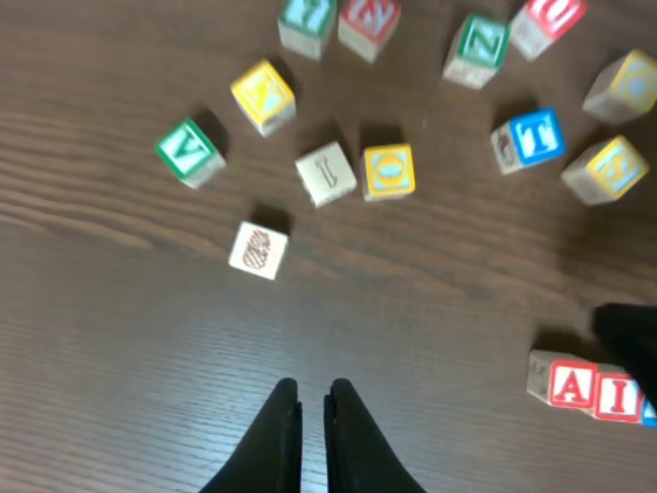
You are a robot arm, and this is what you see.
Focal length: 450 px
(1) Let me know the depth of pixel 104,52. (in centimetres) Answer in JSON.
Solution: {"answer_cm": 30.8}
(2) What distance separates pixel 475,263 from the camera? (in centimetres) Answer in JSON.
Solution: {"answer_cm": 31.6}
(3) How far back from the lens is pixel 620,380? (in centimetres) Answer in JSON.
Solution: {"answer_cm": 28.8}
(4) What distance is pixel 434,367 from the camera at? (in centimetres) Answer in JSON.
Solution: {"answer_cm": 31.3}
